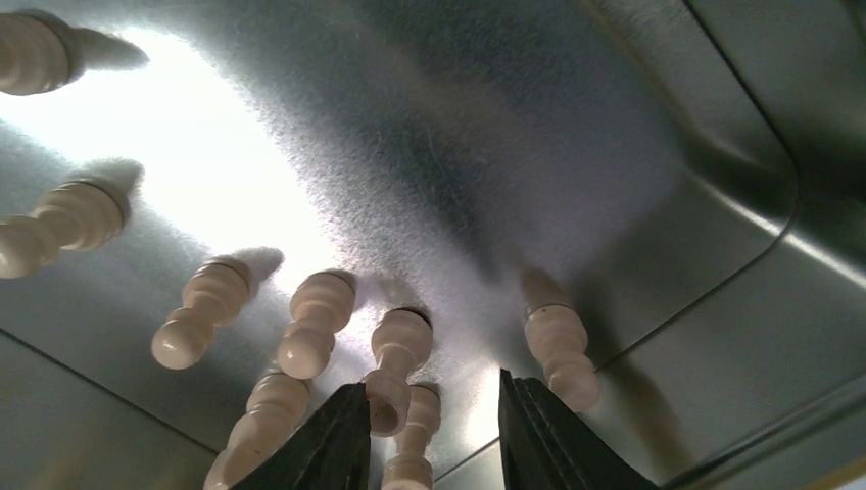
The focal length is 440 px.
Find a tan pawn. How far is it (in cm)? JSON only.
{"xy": [214, 295], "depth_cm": 10.8}
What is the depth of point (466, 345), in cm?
12.6
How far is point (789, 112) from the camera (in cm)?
9.4
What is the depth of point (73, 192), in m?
0.10
